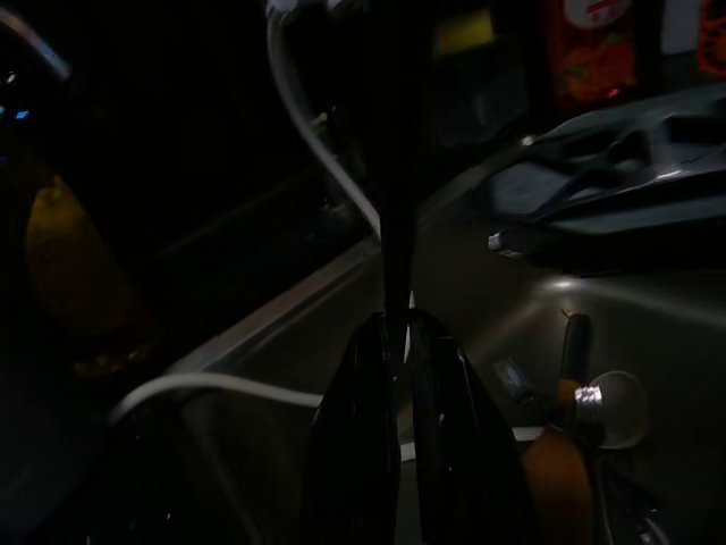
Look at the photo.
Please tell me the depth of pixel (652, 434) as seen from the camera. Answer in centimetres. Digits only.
41.3
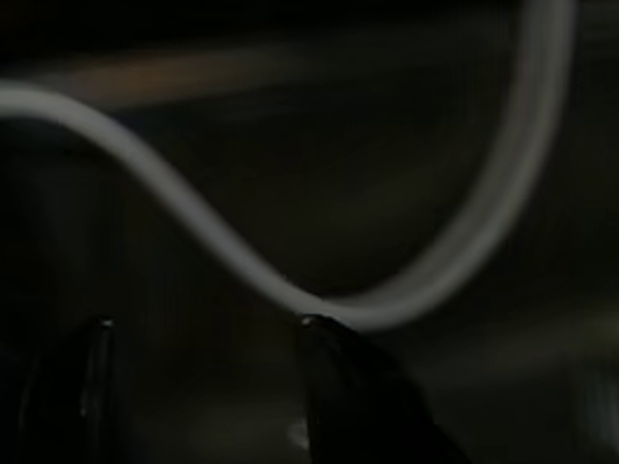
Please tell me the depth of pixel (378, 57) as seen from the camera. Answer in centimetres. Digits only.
42.2
